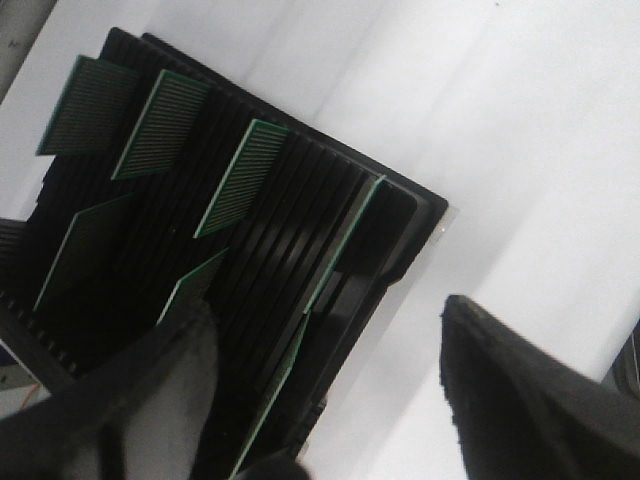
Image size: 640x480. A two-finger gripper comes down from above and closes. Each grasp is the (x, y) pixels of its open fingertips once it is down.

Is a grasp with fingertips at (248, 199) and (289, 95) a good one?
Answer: No

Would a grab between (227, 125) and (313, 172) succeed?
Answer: Yes

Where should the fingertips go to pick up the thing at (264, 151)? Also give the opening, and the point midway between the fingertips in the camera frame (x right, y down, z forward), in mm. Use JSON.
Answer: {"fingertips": [[223, 256], [282, 106]], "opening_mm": 81, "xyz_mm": [-34, -18, 246]}

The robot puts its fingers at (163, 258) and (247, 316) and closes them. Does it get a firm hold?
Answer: Yes

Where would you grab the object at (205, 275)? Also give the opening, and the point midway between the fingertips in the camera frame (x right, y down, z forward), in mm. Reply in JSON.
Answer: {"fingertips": [[169, 245], [238, 326]], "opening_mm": 60, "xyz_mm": [-61, 34, 257]}

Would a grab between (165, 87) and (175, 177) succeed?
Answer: No

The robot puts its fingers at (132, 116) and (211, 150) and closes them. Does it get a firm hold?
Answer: Yes

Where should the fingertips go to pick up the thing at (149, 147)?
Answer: [[147, 198], [186, 62]]

